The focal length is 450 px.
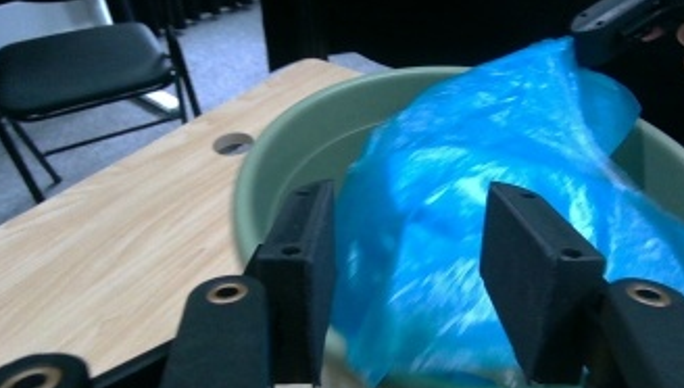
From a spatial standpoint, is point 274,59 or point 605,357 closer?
point 605,357

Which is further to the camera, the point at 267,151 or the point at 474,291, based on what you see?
the point at 267,151

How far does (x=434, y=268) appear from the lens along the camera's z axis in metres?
0.141

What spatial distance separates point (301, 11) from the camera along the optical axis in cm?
152.9

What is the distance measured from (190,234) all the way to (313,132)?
0.248m

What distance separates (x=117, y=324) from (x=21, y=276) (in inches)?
4.58

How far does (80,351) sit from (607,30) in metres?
0.416

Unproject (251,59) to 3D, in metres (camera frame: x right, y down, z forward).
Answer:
(-0.414, -0.618, 2.126)

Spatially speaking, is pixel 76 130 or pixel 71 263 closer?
pixel 71 263

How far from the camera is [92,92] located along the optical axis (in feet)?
3.452

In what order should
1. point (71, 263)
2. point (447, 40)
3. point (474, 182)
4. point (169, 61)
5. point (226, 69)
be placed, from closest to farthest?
point (474, 182) < point (71, 263) < point (169, 61) < point (447, 40) < point (226, 69)

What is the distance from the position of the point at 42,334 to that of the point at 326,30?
1.467 metres

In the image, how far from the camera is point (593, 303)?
0.071 metres

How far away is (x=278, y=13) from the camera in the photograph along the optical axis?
155.3 cm

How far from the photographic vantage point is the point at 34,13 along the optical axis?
5.451ft

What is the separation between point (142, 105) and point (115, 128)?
16.3 centimetres

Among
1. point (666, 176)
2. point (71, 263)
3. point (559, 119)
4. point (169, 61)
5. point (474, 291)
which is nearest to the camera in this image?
point (474, 291)

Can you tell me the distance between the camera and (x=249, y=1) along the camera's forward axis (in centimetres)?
264.1

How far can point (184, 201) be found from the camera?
492 mm

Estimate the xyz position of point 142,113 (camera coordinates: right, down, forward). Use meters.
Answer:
(-0.754, -0.304, 1.770)

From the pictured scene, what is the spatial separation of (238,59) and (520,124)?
2.111 metres

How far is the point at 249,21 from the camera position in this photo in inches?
97.36

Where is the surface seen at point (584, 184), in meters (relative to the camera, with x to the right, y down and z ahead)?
(0.081, -0.003, 0.147)
